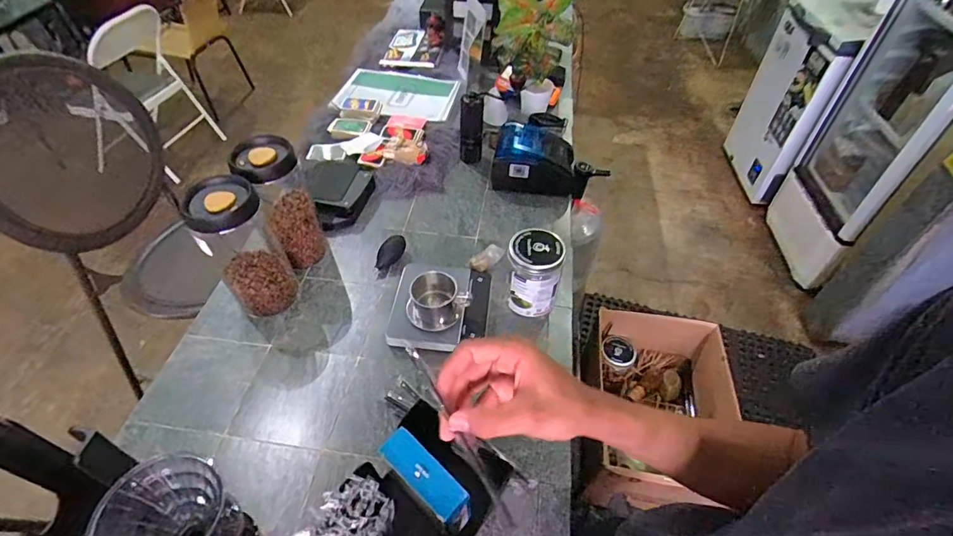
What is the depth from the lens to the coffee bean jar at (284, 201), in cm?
79.1
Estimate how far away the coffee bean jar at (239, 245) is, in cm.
72.2
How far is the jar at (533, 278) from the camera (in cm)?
75.3
